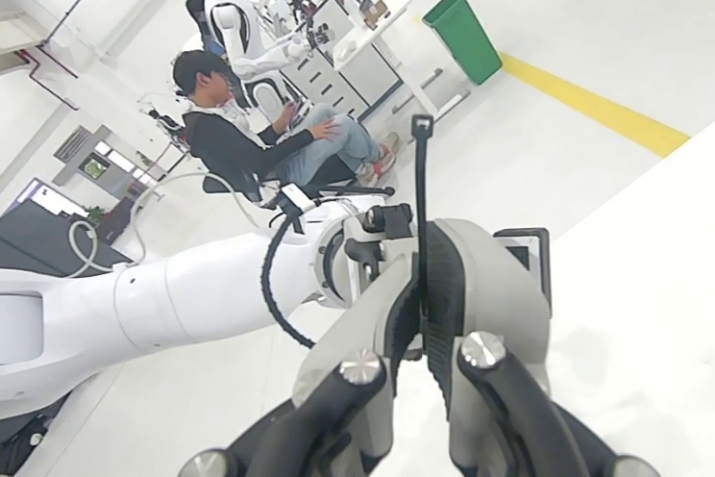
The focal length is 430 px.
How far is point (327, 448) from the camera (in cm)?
7.5
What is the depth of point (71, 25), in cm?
543.9
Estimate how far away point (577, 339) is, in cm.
38.8
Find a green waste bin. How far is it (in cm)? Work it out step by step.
Location: (454, 21)
Edges: (439, 2), (496, 71)
Size in pixels = √((496 − 439)² + (71 − 2)²) = 89 px
True size ≈ 48.9 cm
Distance = focal length × true size ÷ size in pixels = 430 × 48.9 ÷ 89 = 236.3 cm
